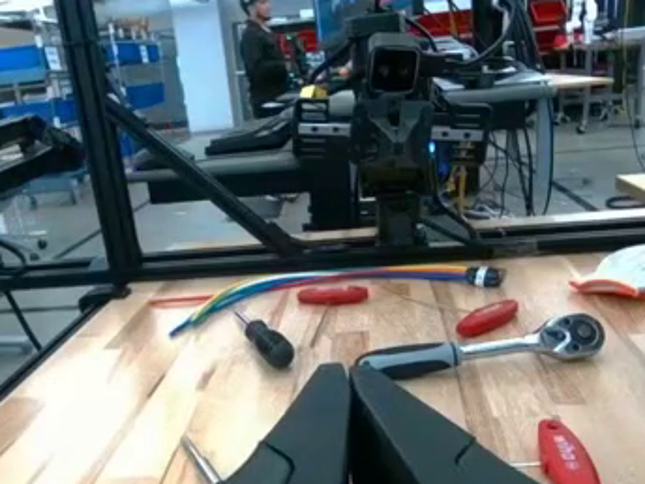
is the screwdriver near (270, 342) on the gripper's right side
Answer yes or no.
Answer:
no
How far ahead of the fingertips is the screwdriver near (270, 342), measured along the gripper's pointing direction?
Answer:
0.396 metres
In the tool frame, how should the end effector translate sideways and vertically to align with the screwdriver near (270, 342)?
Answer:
left: 0.025 metres; down: 0.175 metres
